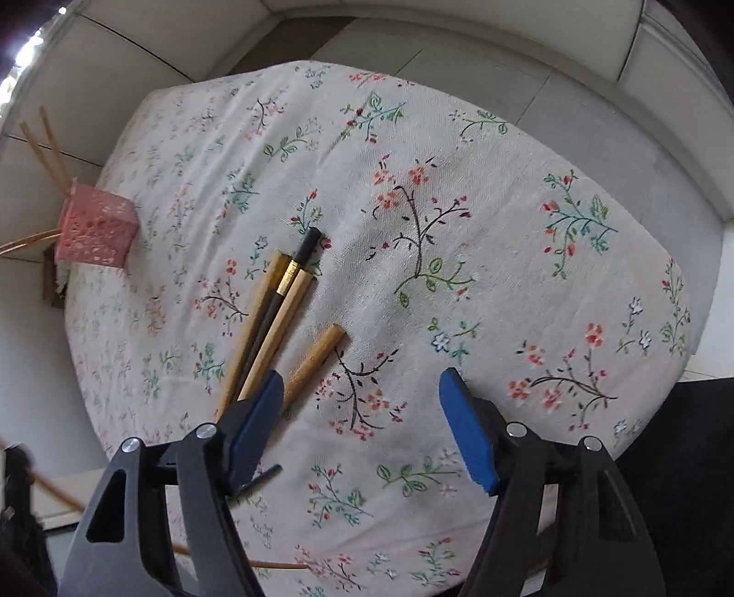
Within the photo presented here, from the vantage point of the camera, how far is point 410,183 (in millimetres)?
134

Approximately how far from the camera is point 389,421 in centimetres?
13.2

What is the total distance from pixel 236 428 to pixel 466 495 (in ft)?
0.383

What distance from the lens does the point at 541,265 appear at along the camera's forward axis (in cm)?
11.0

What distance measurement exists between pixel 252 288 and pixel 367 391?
0.310 ft

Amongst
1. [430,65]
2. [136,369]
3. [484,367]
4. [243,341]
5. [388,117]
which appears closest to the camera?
[484,367]

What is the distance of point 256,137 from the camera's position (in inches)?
7.05

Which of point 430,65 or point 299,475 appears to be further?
point 430,65

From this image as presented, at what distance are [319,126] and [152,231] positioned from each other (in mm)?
209

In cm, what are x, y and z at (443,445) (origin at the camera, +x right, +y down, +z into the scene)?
(4.0, 6.8, 12.1)

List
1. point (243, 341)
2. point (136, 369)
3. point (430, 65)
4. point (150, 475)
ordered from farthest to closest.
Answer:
point (430, 65) → point (136, 369) → point (243, 341) → point (150, 475)

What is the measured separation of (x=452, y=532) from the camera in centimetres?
11.3

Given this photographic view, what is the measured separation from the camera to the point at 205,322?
0.185m

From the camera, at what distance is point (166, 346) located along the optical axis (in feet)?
0.673

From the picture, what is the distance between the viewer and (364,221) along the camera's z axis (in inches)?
5.59

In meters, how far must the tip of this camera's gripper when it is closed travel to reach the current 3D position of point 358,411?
0.021

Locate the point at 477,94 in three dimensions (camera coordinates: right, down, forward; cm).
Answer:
(23.4, -42.3, 41.8)

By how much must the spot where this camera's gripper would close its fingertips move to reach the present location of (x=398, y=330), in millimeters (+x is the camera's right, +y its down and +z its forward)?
(16, -24, 4)

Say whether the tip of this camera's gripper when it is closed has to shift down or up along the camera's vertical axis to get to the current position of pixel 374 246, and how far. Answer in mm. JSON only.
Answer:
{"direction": "up", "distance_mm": 65}

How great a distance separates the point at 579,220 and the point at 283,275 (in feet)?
0.532

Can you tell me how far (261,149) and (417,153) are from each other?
0.378ft

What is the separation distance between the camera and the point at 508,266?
0.116m

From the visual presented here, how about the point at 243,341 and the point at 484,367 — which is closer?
the point at 484,367

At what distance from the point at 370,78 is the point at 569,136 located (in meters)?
0.469

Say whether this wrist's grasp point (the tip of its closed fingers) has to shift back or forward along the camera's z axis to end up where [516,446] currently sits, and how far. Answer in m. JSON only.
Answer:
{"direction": "back", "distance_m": 0.062}

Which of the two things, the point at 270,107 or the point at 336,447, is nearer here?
the point at 336,447

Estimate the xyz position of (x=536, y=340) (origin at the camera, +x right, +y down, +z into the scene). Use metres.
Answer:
(0.079, 0.016, 0.109)
